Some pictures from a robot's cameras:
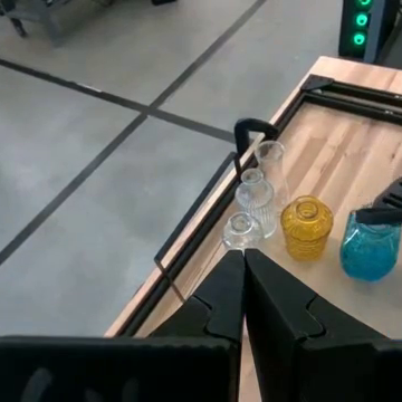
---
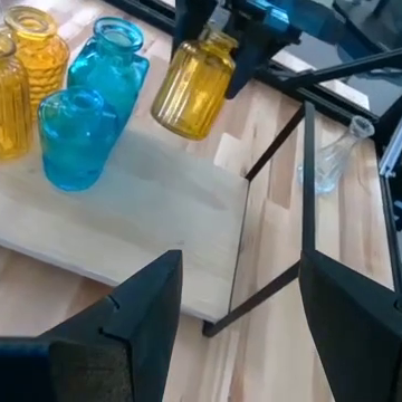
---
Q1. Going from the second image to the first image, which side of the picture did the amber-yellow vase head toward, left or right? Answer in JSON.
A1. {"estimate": "right"}

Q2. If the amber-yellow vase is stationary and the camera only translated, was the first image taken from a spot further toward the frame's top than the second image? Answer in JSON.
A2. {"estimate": "yes"}

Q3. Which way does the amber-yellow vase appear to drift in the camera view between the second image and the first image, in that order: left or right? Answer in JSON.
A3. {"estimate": "right"}

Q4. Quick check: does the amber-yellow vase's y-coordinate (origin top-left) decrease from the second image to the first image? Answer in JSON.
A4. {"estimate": "no"}

